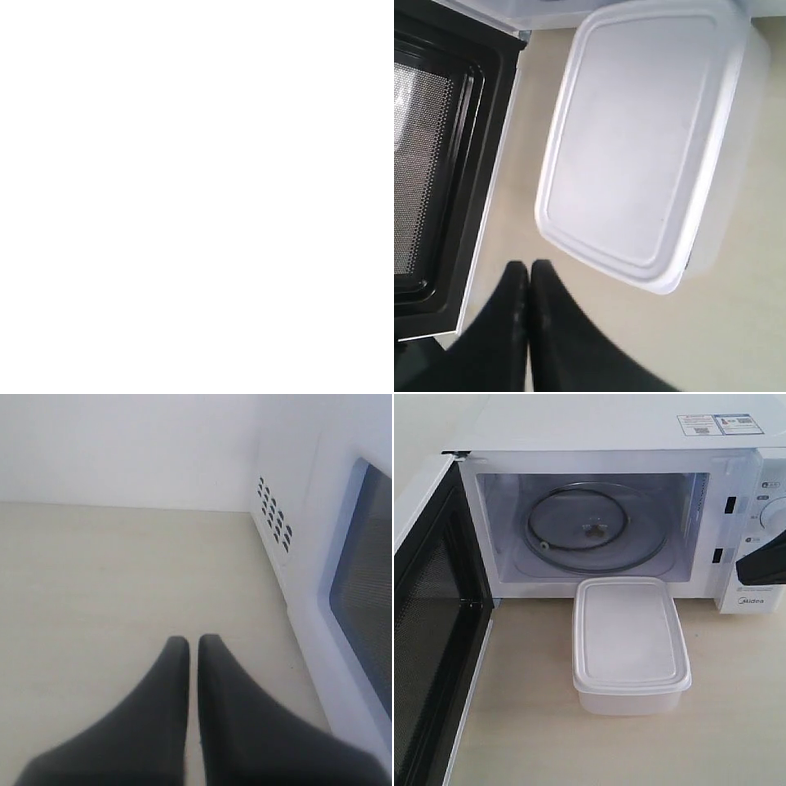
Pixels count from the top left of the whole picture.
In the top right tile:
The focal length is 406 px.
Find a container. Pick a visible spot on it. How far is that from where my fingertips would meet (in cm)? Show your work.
Where the fingertips would meet: at (528, 288), depth: about 12.0 cm
Container: at (639, 140), depth: about 27.0 cm
Ahead = object depth - fingertip depth = 27.0 - 12.0 = 15.0 cm
Right of the fingertips: about 7.3 cm
Down from the fingertips: about -5.8 cm
Total distance = sqrt(ahead^2 + right^2 + down^2) = sqrt(15.0^2 + 7.3^2 + (-5.8)^2) = 17.7 cm
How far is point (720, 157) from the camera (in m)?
0.288
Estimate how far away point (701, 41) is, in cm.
24.6
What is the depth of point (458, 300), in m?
0.487
